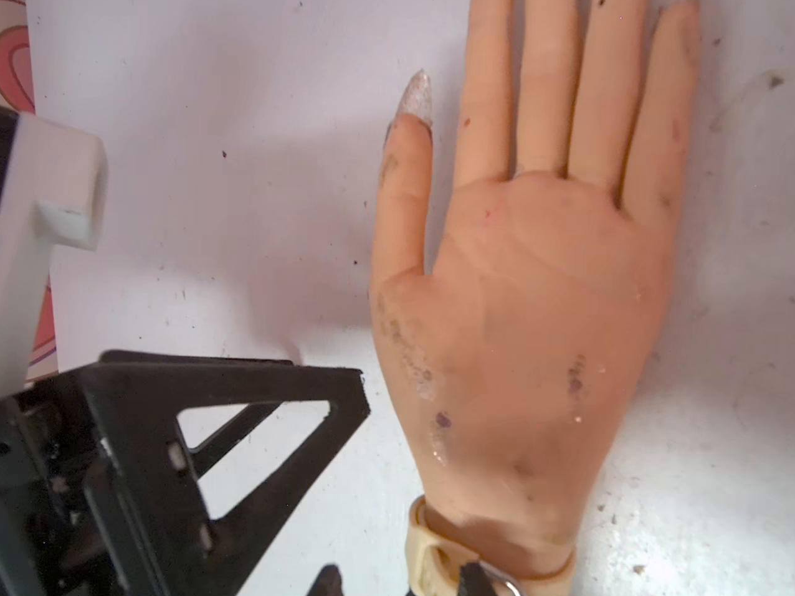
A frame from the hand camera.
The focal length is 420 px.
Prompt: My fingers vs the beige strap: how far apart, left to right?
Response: right 7 mm

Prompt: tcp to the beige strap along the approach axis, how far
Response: 24 mm

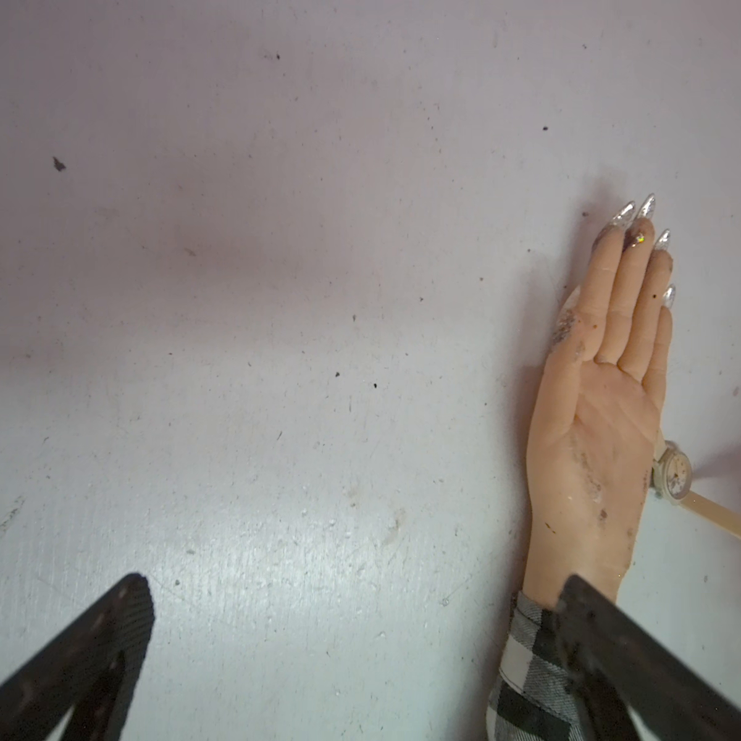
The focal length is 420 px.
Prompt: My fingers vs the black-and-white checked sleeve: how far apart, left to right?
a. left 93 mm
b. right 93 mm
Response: b. right 93 mm

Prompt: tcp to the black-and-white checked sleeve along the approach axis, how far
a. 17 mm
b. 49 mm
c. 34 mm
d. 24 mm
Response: b. 49 mm

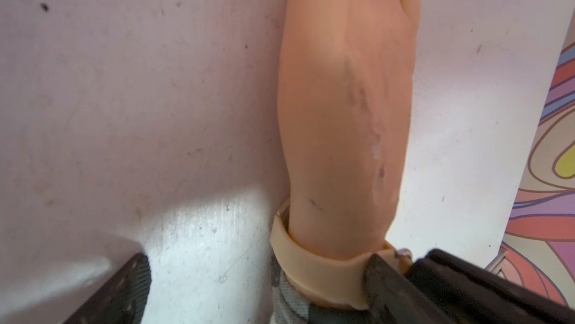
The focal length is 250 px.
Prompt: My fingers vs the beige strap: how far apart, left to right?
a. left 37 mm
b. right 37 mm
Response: b. right 37 mm

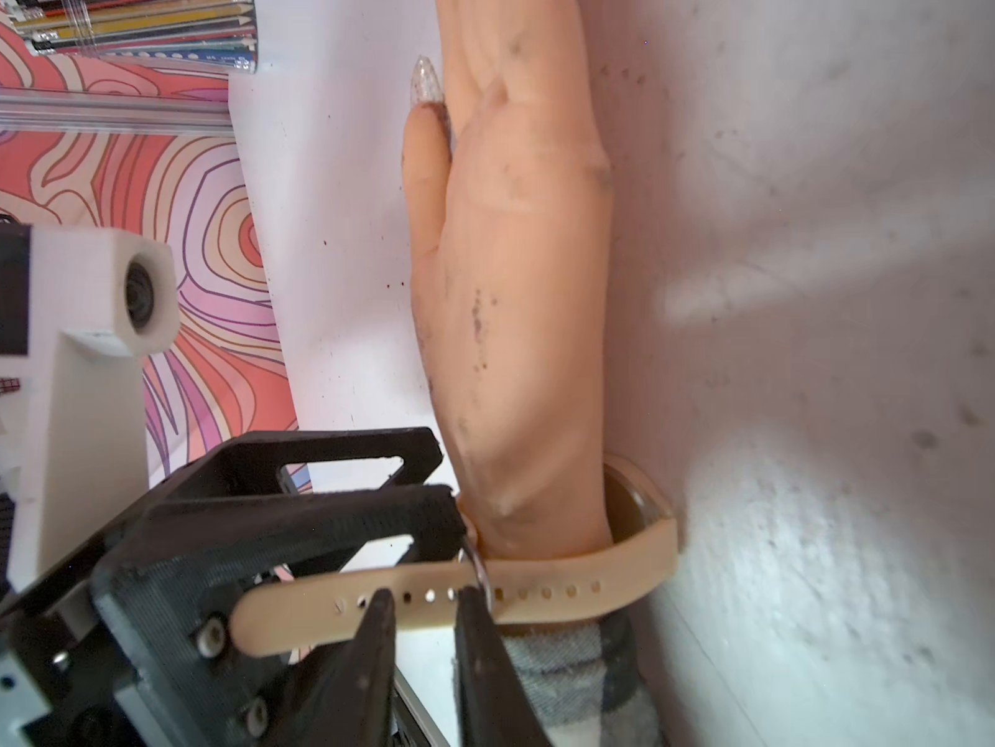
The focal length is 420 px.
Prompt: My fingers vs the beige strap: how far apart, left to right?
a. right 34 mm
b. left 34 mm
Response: b. left 34 mm

